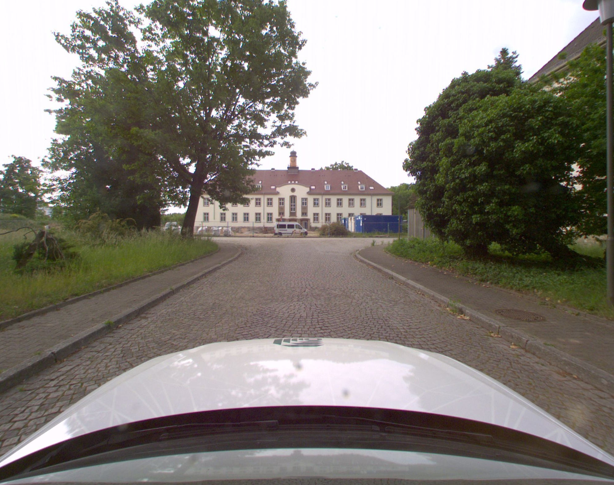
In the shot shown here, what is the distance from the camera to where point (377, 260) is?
43.0ft

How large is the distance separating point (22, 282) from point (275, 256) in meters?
9.72

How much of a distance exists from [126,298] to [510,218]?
9335mm

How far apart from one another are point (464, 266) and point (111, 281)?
9.61 m

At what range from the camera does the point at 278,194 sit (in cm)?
7449

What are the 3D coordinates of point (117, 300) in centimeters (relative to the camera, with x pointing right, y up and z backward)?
(-380, -113, -586)

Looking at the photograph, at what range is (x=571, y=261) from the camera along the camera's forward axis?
9026 mm

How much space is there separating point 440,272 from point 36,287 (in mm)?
10464

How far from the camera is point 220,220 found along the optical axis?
74205 millimetres

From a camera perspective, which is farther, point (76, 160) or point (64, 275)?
point (76, 160)

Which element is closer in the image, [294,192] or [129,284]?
[129,284]

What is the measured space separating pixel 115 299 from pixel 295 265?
652cm

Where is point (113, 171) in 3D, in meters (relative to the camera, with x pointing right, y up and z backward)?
(-14.89, 5.37, -21.88)

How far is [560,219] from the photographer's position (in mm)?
9596

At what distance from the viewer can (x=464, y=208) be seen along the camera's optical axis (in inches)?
342

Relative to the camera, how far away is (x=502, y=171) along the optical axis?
26.8 ft

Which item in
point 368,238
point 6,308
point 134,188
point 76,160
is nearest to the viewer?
point 6,308

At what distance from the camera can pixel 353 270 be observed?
10657mm

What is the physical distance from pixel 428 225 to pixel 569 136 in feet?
15.6

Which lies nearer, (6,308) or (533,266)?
(6,308)

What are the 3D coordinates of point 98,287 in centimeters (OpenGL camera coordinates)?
(-467, -99, -651)

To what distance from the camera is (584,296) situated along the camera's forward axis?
5681 millimetres

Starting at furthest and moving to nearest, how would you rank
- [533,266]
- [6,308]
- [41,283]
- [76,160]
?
1. [76,160]
2. [533,266]
3. [41,283]
4. [6,308]
